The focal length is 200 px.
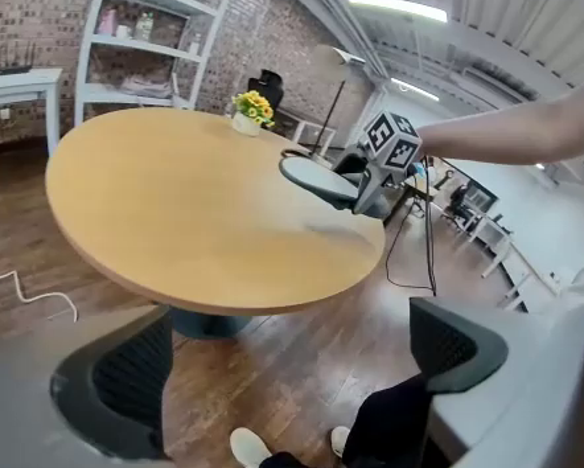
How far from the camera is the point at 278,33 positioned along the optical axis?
6.564 feet

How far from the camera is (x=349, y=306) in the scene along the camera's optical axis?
135.7cm

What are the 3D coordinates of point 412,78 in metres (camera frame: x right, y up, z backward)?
(3.562, 4.375, -4.195)

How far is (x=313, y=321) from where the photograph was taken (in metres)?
1.154

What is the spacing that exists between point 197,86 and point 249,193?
5.745ft

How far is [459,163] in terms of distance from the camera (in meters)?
4.701

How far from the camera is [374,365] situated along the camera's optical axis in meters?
1.061

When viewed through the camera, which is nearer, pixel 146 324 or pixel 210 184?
pixel 146 324

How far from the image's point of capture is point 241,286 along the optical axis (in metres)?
0.265

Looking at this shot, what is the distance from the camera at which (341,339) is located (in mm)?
1131

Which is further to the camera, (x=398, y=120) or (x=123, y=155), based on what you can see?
(x=123, y=155)

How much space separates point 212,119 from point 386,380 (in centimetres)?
169.0

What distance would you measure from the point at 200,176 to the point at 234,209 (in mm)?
132

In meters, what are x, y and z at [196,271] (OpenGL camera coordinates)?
(-0.127, -0.052, -0.251)

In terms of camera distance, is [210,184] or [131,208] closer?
[131,208]

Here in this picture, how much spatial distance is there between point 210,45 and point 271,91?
0.835 meters

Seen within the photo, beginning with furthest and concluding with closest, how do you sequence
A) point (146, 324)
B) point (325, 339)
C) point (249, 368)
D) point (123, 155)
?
point (325, 339), point (249, 368), point (123, 155), point (146, 324)

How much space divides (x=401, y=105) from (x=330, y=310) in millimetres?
6384

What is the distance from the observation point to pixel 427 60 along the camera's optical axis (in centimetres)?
269.1

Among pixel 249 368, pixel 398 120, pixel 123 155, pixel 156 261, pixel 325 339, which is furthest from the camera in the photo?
pixel 325 339

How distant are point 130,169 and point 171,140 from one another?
21.6 centimetres

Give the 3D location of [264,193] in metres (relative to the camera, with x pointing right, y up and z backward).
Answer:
(-0.066, 0.098, -0.476)

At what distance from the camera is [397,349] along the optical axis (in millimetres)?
1202
